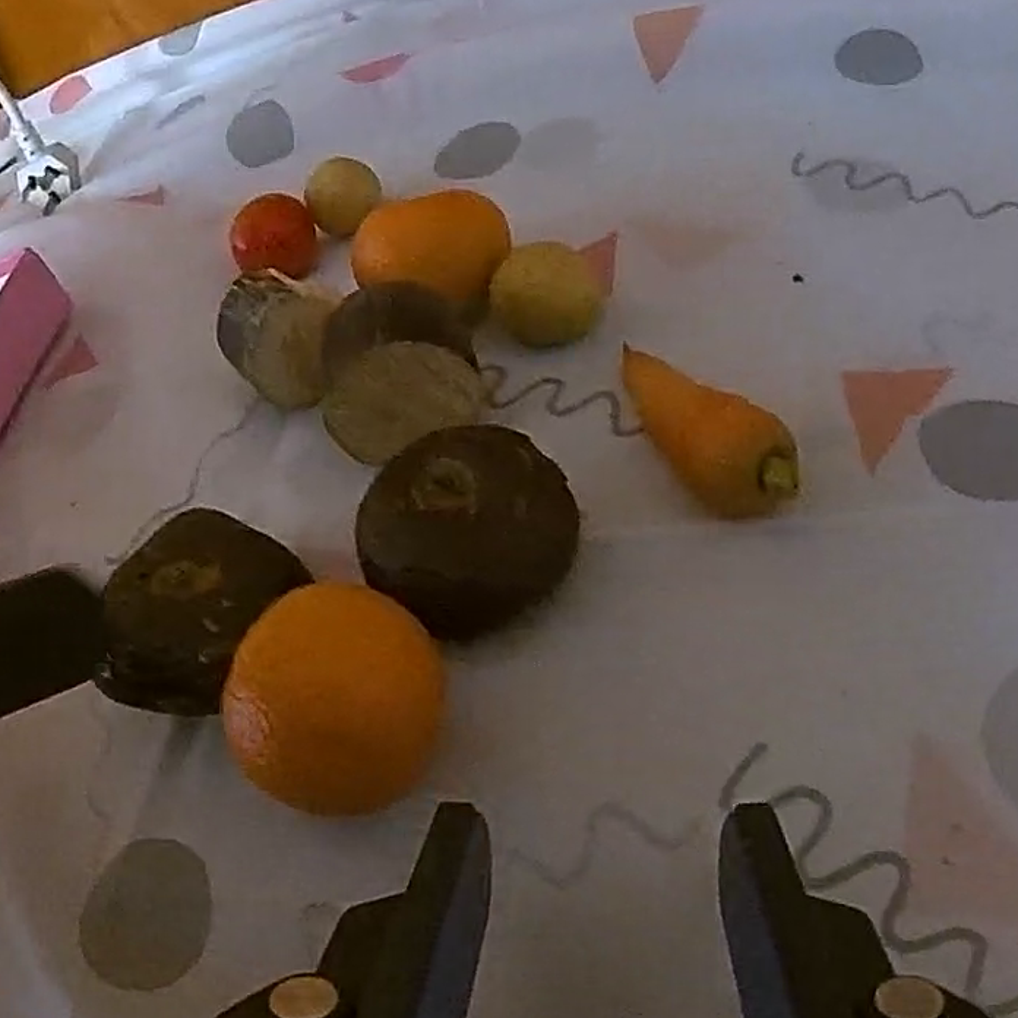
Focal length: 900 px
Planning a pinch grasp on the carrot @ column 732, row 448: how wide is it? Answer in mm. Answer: 19 mm
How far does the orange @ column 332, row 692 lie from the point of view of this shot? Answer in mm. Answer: 130 mm
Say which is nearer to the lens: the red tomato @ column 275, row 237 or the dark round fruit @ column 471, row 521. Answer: the dark round fruit
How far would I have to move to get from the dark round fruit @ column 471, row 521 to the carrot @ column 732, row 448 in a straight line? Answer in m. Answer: 0.05 m
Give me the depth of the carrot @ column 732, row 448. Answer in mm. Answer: 160 mm
